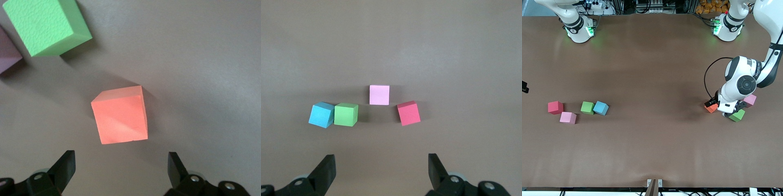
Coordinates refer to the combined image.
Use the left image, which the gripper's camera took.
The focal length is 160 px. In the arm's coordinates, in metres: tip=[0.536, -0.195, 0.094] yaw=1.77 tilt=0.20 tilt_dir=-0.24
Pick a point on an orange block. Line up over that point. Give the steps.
Orange block: pixel (120, 116)
Going straight down, the gripper lands at: (126, 139)
Offset right in the image ≈ -0.006 m
Offset up in the image ≈ 0.033 m
Image right, in the arm's axes = (cos(yaw), sin(yaw)) = (cos(1.77), sin(1.77)) = (-0.198, 0.980)
Image up, in the arm's axes = (-sin(yaw), cos(yaw)) = (-0.980, -0.198)
Move = offset right × image right + offset up × image up = -0.006 × (-0.198, 0.980) + 0.033 × (-0.980, -0.198) = (-0.031, -0.012) m
Goal = tip + move = (0.536, -0.195) + (-0.031, -0.012) = (0.505, -0.207) m
Length of the move = √((-0.031)² + (-0.012)²) = 0.033 m
Lined up to begin with (within 0.02 m)? 0.033 ≥ 0.02, so no
